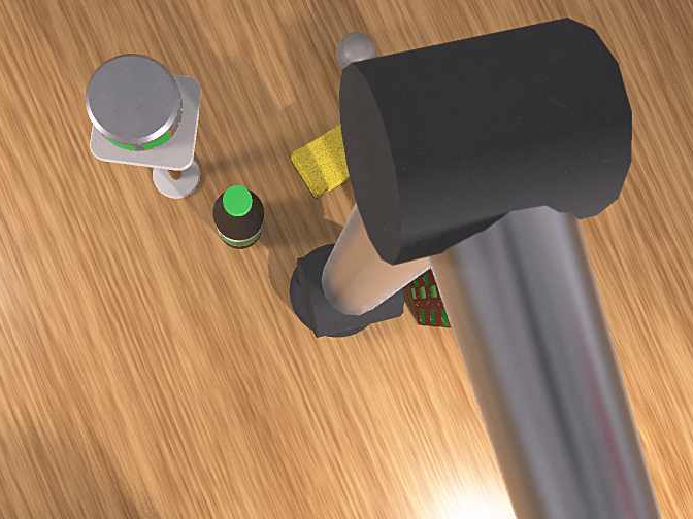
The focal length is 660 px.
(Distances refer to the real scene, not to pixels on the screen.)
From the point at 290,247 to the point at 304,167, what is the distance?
4.46 inches

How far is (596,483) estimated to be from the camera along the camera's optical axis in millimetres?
325

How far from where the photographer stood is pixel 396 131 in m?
0.267

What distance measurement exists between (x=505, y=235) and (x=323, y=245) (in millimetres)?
631

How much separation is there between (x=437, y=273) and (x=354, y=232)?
0.153 metres

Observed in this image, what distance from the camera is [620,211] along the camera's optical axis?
98.7cm

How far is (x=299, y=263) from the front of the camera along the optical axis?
29.95 inches

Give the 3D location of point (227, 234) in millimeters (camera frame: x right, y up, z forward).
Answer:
(-139, 30, 759)

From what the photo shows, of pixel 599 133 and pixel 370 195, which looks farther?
pixel 370 195

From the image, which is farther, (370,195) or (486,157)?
(370,195)

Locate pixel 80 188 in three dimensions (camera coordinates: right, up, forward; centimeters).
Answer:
(-36.0, 9.6, 87.4)

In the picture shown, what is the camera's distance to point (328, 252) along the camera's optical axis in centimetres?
77.3

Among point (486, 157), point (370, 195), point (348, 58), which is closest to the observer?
point (486, 157)

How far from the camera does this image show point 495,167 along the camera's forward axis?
276 mm

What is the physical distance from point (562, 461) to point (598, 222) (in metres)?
0.723

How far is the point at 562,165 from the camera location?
0.930ft

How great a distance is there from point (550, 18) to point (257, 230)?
567 millimetres

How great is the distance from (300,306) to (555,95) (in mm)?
625

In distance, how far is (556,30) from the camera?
29.8 cm

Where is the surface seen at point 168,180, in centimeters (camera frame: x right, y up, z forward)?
(-24.3, 10.8, 88.5)

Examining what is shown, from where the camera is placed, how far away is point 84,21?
89.2cm

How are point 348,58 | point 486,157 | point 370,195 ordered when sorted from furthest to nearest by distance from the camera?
point 348,58 → point 370,195 → point 486,157
